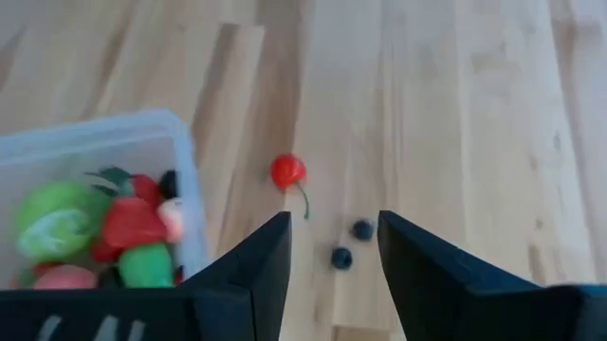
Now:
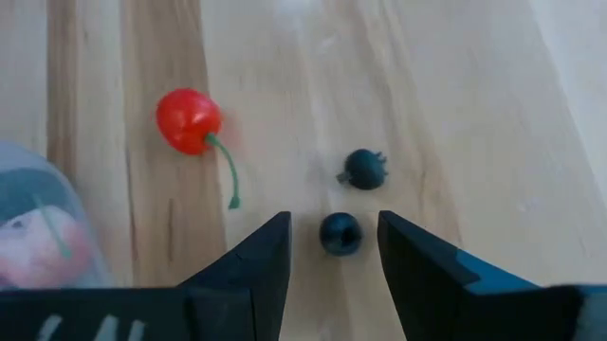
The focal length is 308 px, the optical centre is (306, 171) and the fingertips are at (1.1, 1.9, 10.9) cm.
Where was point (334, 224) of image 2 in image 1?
[341, 252]
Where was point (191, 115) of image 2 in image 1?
[292, 169]
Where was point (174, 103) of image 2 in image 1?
[285, 161]
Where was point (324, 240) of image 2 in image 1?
[334, 259]
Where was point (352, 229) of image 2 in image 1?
[350, 258]
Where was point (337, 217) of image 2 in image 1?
[343, 250]
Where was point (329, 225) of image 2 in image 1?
[338, 253]
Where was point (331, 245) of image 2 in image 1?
[338, 263]
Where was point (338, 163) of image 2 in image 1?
[350, 222]
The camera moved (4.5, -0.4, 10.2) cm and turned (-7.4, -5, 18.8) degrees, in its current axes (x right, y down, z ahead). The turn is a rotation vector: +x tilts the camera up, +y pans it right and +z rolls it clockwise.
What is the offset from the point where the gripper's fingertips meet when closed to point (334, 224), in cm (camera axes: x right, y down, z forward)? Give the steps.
Same point in image 1: (341, 252)
Lens distortion: small
Corrected for the turn = (341, 252) rotated by (7.4, 5, -18.8) degrees = (385, 193)
Shift in x = 385 − 334 = 51 px
Pixels from centre = 385 − 306 = 79 px
Depth = (focal length × move right − pixels from centre × move ahead) ÷ shift = (308 × 4.5 − 79 × 10.2) ÷ 51 = (1386 − 805.8) ÷ 51 = 580.2 ÷ 51 = 11.4 cm
Right of the camera = (x − centre x) × depth ÷ focal length = (334 − 306) × 11.4 ÷ 308 = 1.0 cm
Down from the camera = (y − centre y) × depth ÷ focal length = (224 − 171) × 11.4 ÷ 308 = 2.0 cm
Offset = (right, down, depth) − fingertips = (1.0, 2.0, 11.4) − (1.1, 1.9, 10.9) = (-0.1, 0.1, 0.5) cm
Between the fingers? maybe
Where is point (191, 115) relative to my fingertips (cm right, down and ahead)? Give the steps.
Same point in image 1: (292, 169)
Lens distortion: small
Corrected for the turn = (292, 169) rotated by (7.4, 5, -18.8) degrees = (312, 130)
Shift in x = 312 − 191 = 121 px
Pixels from centre = 312 − 306 = 6 px
Depth = (focal length × move right − pixels from centre × move ahead) ÷ shift = (308 × 4.5 − 6 × 10.2) ÷ 121 = (1386 − 61.2) ÷ 121 = 1324.8 ÷ 121 = 10.9 cm
Right of the camera = (x − centre x) × depth ÷ focal length = (191 − 306) × 10.9 ÷ 308 = -4.1 cm
Down from the camera = (y − centre y) × depth ÷ focal length = (115 − 171) × 10.9 ÷ 308 = -2.0 cm
Offset = (right, down, depth) − fingertips = (-4.1, -2.0, 10.9) − (1.1, 1.9, 10.9) = (-5.2, -3.9, 0.0) cm
Between the fingers? no
